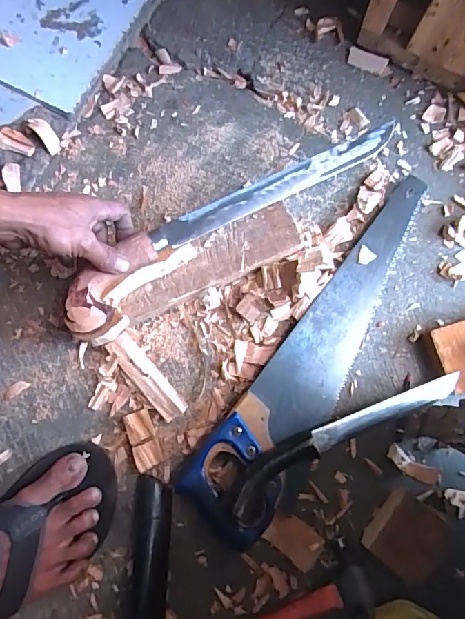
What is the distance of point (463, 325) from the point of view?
1.701 ft

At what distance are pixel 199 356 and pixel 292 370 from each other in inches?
4.42

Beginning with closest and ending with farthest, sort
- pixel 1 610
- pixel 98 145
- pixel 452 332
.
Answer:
pixel 1 610 < pixel 452 332 < pixel 98 145

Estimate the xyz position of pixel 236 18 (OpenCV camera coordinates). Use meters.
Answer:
(0.006, -0.417, 0.636)

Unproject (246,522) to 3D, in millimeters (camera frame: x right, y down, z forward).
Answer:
(15, 223, 465)

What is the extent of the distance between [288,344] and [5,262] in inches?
14.31

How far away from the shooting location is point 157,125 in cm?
59.6

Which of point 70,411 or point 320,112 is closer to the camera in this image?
point 70,411

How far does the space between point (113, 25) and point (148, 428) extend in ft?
1.79

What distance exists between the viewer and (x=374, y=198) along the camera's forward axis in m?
0.58

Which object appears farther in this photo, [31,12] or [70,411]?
[31,12]

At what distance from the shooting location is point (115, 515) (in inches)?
19.51

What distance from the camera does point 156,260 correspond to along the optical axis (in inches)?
19.35

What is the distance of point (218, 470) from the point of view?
504mm

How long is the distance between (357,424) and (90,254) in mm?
333

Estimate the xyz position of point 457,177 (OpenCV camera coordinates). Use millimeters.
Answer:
(299, -176, 591)

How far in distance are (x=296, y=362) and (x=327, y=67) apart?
0.42 meters

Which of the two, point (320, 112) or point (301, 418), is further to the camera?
point (320, 112)

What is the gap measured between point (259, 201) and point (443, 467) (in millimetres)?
377

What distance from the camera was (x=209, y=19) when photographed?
2.071 ft

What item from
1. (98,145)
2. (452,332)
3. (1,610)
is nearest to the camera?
(1,610)

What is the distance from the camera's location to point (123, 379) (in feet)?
1.71

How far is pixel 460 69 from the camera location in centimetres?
58.6
